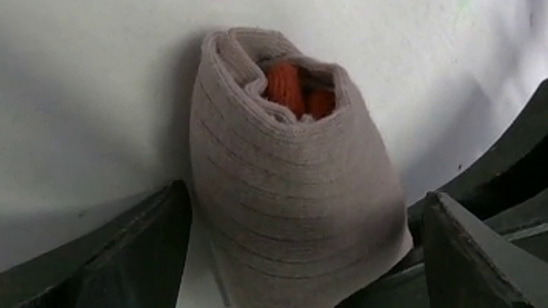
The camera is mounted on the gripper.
The grey sock at (300, 199) is at a depth of 13.2 cm.
